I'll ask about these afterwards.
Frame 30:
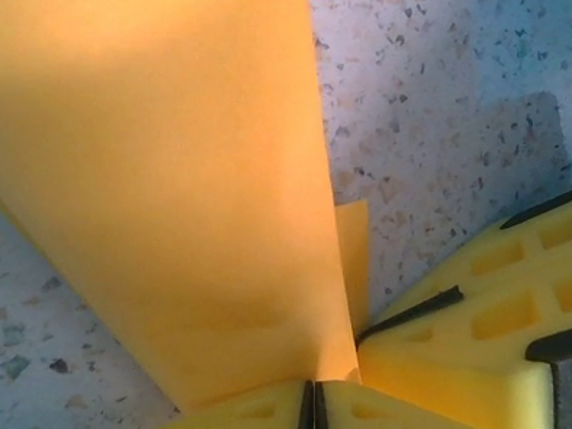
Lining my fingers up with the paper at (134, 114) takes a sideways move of 2 cm left.
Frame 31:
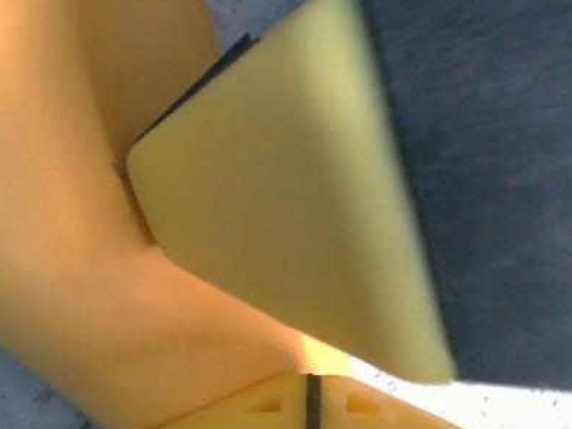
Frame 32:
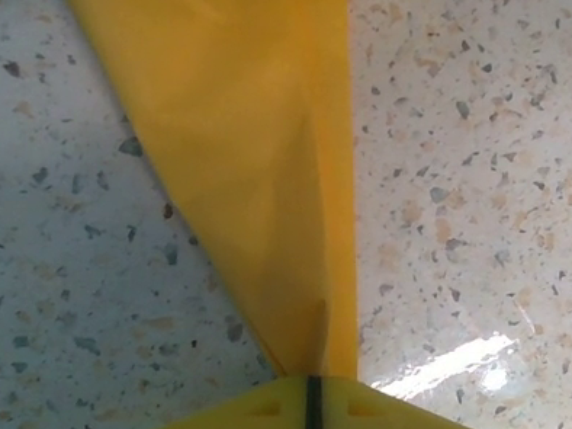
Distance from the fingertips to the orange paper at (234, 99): 5 cm.
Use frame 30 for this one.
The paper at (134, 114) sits 7 cm from the camera.
